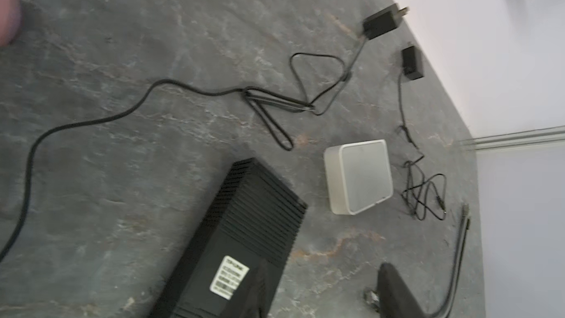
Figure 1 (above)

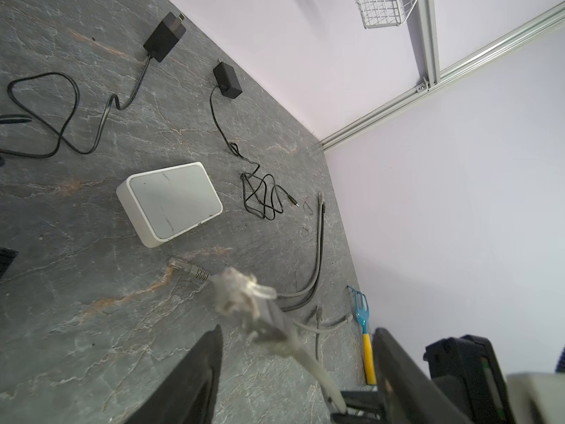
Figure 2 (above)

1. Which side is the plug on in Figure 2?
Left
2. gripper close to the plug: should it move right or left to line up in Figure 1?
Right
